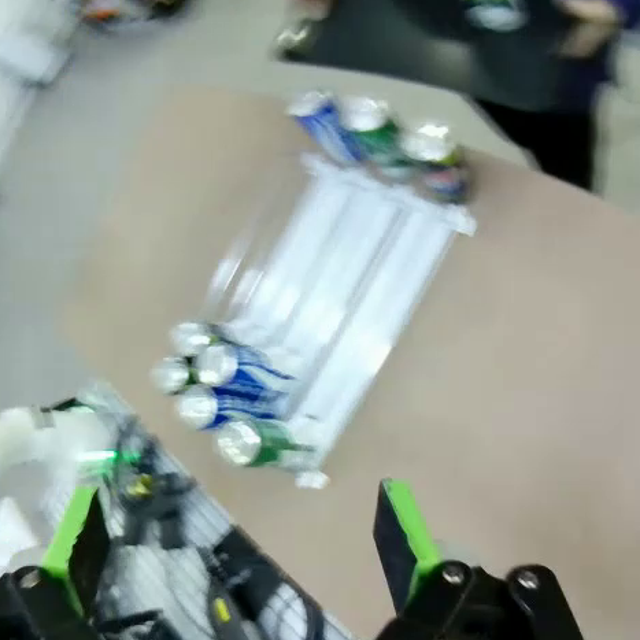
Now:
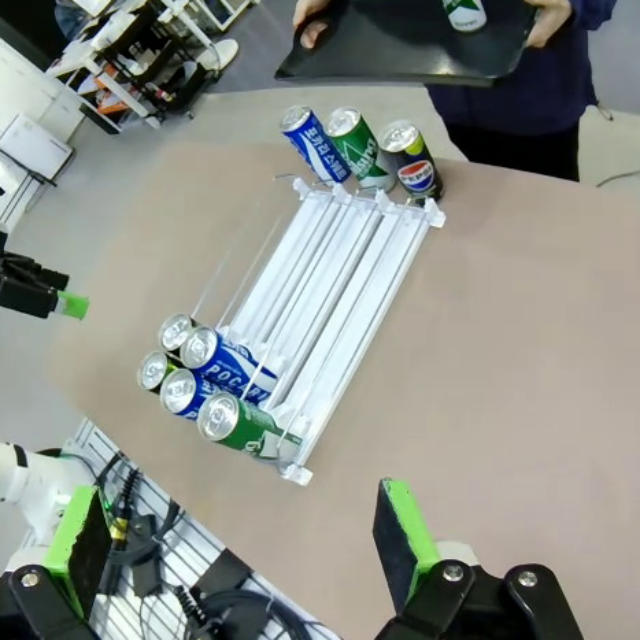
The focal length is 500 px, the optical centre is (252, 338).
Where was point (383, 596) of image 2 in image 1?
[385, 592]
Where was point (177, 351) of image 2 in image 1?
[196, 358]
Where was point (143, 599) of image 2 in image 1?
[168, 551]
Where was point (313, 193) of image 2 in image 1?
[325, 170]
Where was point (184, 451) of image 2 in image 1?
[203, 434]
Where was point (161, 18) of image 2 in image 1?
out of view
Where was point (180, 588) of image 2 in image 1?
[202, 547]
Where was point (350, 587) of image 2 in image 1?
[357, 580]
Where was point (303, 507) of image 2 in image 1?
[317, 504]
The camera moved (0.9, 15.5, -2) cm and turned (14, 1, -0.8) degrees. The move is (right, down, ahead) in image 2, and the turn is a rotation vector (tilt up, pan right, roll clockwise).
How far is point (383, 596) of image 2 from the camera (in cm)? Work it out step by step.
Same point in image 1: (385, 592)
Lens distortion: too large to triangulate
Depth ≈ 46.3 cm
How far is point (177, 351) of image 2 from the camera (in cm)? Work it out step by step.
Same point in image 1: (196, 358)
Lens distortion: small
Corrected for the turn = (196, 358) rotated by (-14, -1, 0.8) degrees = (183, 483)
Disparity in y = 483 − 351 = 132 px
Pixels from centre = 483 − 338 = 145 px
Depth = (focal length × move down − pixels from centre × move ahead) / disparity = (500 × 15.5 − 145 × (-2)) / 132 = (7750 − (-290)) / 132 = 8040 / 132 = 60.9 cm
